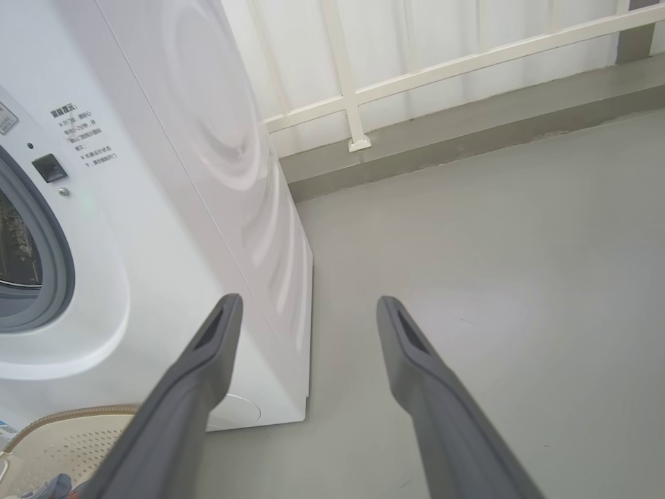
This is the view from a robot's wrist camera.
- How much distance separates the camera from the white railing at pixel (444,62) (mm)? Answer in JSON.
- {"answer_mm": 977}
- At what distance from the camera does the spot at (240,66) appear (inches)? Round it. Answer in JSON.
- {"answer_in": 21}
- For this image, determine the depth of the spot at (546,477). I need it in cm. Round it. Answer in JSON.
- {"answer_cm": 38}
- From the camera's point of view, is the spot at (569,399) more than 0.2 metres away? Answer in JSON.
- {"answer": true}
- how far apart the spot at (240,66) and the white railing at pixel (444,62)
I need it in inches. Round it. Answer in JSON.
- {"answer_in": 27}
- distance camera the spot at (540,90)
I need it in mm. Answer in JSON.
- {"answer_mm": 1035}
